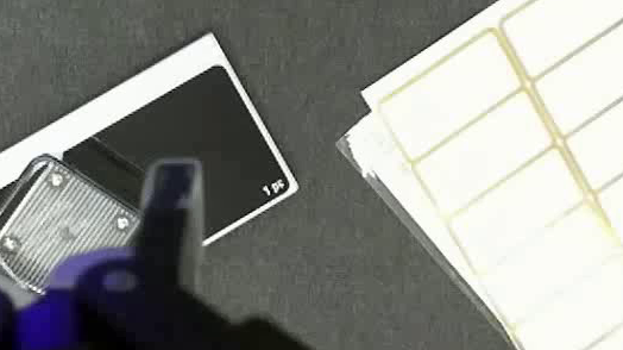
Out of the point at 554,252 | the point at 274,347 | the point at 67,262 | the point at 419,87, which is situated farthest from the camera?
the point at 554,252

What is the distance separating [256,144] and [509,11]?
0.209 m

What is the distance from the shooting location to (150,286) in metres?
0.115

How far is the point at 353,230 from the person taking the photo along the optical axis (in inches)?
24.96

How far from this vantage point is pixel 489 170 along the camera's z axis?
653mm

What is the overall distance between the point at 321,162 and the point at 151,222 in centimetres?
48.7

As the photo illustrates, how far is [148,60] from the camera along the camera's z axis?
0.574m

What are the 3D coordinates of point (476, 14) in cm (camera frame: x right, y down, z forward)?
(11.8, -11.6, 62.6)

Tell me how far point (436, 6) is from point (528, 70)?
87 mm

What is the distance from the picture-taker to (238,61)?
0.589m

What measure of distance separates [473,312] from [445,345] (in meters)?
0.033

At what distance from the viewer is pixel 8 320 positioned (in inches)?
4.19

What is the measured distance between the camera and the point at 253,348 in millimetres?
95

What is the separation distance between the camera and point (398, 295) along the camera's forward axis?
65.3 centimetres

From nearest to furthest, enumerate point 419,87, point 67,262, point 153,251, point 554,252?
point 153,251 → point 67,262 → point 419,87 → point 554,252

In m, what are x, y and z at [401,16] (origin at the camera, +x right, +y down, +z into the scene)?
(0.063, -0.112, 0.612)

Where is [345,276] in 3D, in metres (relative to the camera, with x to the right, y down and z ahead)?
(0.024, 0.073, 0.639)

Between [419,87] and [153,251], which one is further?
[419,87]

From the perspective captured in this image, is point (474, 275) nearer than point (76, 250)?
No

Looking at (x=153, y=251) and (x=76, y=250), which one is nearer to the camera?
(x=153, y=251)

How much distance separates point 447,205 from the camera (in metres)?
0.651

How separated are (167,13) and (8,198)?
0.158 metres

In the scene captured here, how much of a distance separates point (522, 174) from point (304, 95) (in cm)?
17.9
